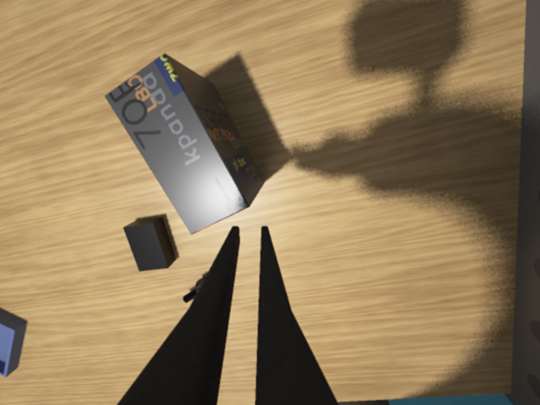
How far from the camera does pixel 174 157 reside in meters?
0.127

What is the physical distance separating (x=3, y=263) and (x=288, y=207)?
0.327 meters

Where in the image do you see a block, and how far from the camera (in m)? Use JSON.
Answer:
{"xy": [150, 243], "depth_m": 0.213}

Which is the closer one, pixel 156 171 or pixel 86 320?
pixel 156 171

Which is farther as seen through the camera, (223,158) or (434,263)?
(434,263)

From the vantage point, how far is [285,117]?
18.6 centimetres

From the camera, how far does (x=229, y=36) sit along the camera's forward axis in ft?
0.571

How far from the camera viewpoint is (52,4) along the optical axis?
0.179 meters

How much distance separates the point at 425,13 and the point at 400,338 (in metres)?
0.274

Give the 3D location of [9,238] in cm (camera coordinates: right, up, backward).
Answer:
(-28.1, -3.9, -24.7)

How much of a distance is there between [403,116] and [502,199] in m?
0.106

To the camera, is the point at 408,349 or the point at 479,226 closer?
the point at 479,226

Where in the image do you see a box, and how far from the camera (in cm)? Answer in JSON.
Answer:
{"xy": [187, 142], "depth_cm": 12.4}

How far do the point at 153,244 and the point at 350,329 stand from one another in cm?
21.0

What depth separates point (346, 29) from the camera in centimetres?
16.6

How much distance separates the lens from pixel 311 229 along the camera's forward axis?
0.210 metres

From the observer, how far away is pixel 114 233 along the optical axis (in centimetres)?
23.2

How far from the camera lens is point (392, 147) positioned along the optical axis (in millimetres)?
184

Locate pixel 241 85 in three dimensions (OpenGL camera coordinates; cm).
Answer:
(-2.3, 9.3, -18.2)
